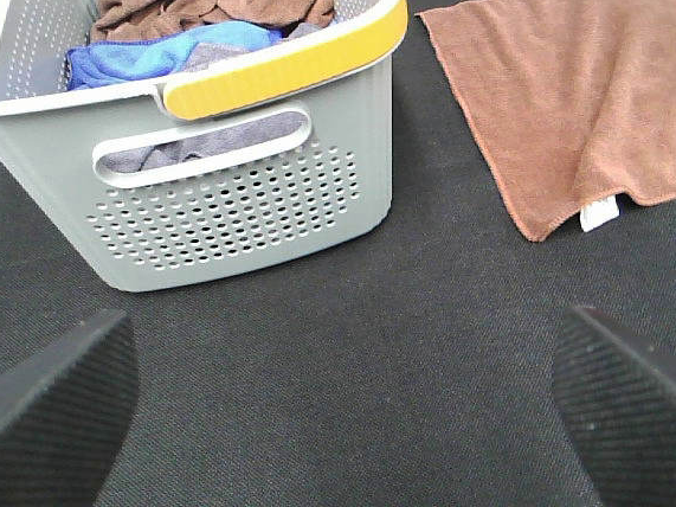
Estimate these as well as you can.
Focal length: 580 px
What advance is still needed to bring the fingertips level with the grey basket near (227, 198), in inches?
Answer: approx. 9.5 inches
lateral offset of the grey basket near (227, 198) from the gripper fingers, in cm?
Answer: left 7.0 centimetres
